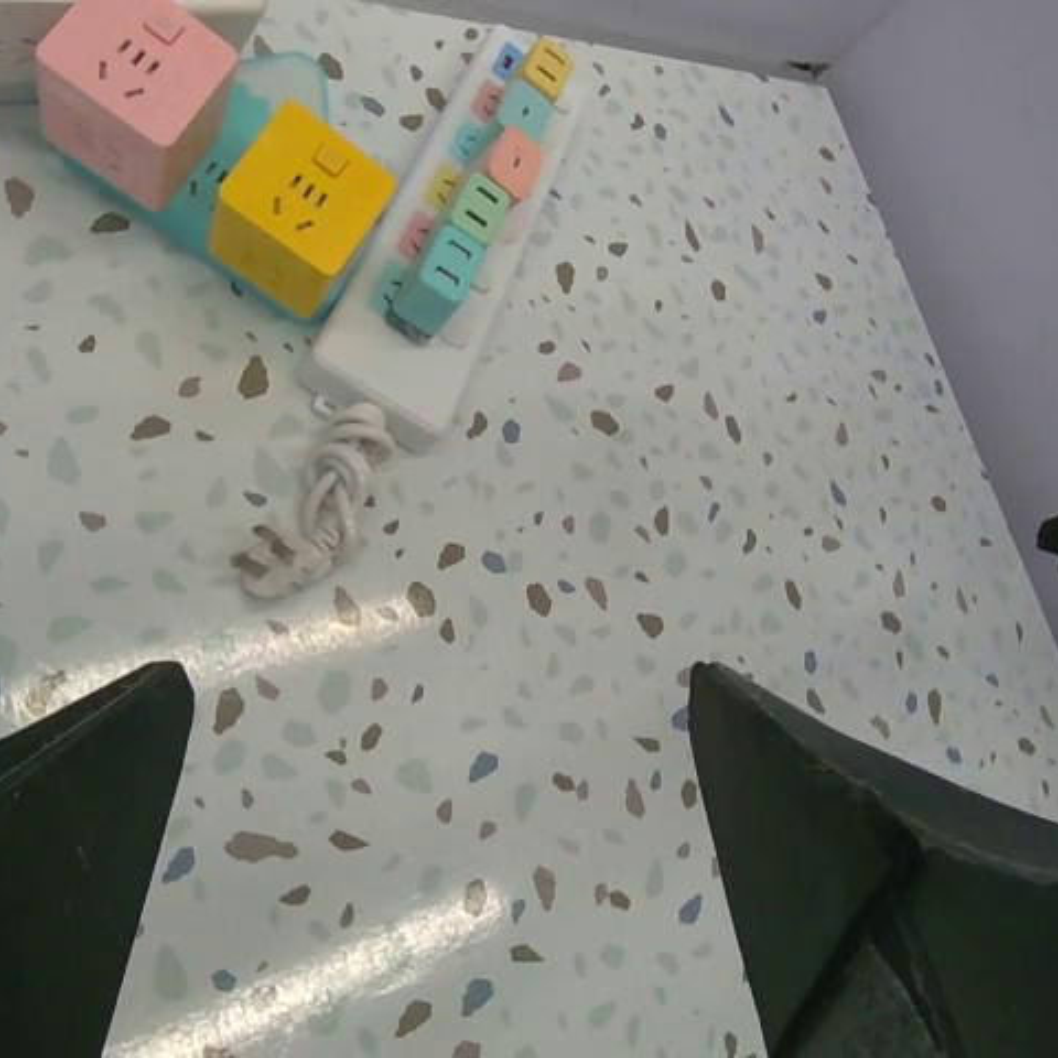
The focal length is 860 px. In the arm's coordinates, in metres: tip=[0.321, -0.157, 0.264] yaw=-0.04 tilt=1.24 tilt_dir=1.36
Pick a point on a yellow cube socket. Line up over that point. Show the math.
Yellow cube socket: pixel (305, 197)
Spot straight below the gripper: (181, 783)
Error right in the picture ≈ 0.008 m
Error up in the picture ≈ 0.235 m
Picture right, in the arm's axes = (cos(yaw), sin(yaw)) = (cos(-0.04), sin(-0.04)) = (0.999, -0.040)
Picture up, in the arm's axes = (-sin(yaw), cos(yaw)) = (0.040, 0.999)
Move = error right × picture right + error up × picture up = 0.008 × (0.999, -0.040) + 0.235 × (0.040, 0.999) = (0.017, 0.234) m
Target = tip + move = (0.321, -0.157) + (0.017, 0.234) = (0.338, 0.077) m
Distance to move = √(0.017² + 0.234²) = 0.235 m
Lined up already (within 0.02 m)? 0.235 ≥ 0.02, so no
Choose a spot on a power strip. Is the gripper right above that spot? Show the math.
Power strip: pixel (360, 362)
Spot straight below the gripper: (181, 783)
Error right in the picture ≈ 0.057 m
Error up in the picture ≈ 0.200 m
Picture right, in the arm's axes = (cos(yaw), sin(yaw)) = (cos(-0.04), sin(-0.04)) = (0.999, -0.040)
Picture up, in the arm's axes = (-sin(yaw), cos(yaw)) = (0.040, 0.999)
Move = error right × picture right + error up × picture up = 0.057 × (0.999, -0.040) + 0.200 × (0.040, 0.999) = (0.065, 0.198) m
Target = tip + move = (0.321, -0.157) + (0.065, 0.198) = (0.386, 0.041) m
Distance to move = √(0.065² + 0.198²) = 0.208 m
Lined up (within 0.02 m)? 0.208 ≥ 0.02, so no
